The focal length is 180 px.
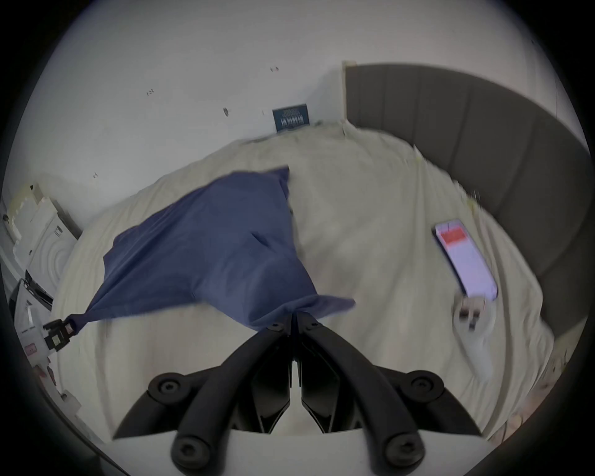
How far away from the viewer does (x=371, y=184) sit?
1.125 ft

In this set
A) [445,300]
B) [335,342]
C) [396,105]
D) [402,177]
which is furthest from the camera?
[396,105]

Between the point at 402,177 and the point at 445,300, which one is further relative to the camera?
the point at 402,177

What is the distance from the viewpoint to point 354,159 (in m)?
0.419

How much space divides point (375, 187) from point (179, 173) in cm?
79.7

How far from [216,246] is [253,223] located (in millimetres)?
76

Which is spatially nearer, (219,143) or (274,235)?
(274,235)

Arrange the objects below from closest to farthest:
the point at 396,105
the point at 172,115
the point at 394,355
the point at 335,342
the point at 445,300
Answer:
the point at 335,342
the point at 394,355
the point at 445,300
the point at 396,105
the point at 172,115

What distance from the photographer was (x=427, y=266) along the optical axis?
0.711 feet

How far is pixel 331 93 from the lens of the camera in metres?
0.696

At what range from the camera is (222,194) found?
0.353 meters

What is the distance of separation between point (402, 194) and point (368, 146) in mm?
241

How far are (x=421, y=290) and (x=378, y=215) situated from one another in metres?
0.146

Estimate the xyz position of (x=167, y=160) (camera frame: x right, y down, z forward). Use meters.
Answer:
(-0.704, -0.425, 0.723)

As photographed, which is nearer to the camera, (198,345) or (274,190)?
(198,345)

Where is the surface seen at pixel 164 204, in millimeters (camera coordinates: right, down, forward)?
(-449, -114, 475)

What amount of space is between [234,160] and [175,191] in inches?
9.50

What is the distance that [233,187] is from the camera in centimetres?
35.5

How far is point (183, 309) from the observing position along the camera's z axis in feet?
0.771

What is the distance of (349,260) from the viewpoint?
0.805ft

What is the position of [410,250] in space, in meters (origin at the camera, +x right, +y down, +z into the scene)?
(0.172, 0.018, 0.235)

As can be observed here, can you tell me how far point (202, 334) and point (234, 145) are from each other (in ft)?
2.571

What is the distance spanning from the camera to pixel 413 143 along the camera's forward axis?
0.384m
